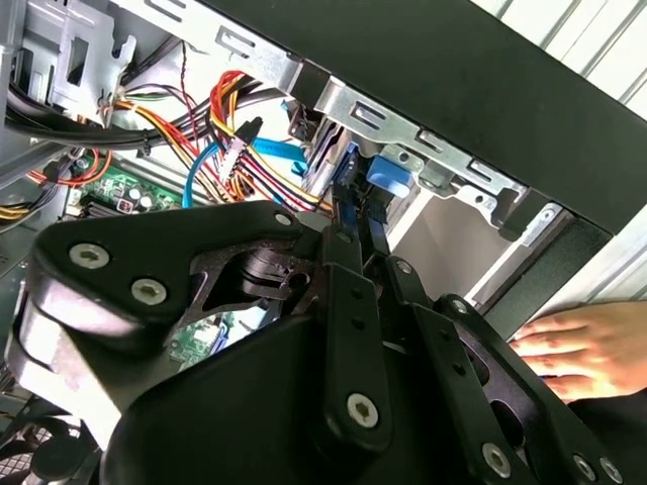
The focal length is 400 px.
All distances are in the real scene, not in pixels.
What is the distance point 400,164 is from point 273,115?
0.173m

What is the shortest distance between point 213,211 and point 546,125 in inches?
4.32

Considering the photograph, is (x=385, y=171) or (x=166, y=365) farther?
(x=385, y=171)

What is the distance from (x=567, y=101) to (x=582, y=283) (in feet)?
1.041

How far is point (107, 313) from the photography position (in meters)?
0.065

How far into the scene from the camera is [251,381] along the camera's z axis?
0.069 m

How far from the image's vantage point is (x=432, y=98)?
12.6 cm

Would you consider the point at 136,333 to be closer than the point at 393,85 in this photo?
Yes

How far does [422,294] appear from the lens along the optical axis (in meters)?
0.119

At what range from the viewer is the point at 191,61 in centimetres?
27.4

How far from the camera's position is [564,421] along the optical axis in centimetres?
8.8

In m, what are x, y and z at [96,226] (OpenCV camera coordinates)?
(-0.044, -0.003, 0.077)

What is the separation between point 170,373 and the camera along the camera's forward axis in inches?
2.80

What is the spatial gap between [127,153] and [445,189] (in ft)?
0.804

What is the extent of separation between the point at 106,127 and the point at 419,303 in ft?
0.733

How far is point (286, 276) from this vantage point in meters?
0.115

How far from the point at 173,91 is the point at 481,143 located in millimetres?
221

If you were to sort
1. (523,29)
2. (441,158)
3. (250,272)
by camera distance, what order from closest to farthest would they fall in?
(250,272)
(441,158)
(523,29)

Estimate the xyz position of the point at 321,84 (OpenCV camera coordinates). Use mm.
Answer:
(0, -51, 129)

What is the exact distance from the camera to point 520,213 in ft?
0.498

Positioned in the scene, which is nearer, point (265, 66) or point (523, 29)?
point (265, 66)

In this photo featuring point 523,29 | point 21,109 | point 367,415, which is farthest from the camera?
point 523,29

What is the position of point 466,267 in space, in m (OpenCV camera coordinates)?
(0.077, 0.014, 0.212)
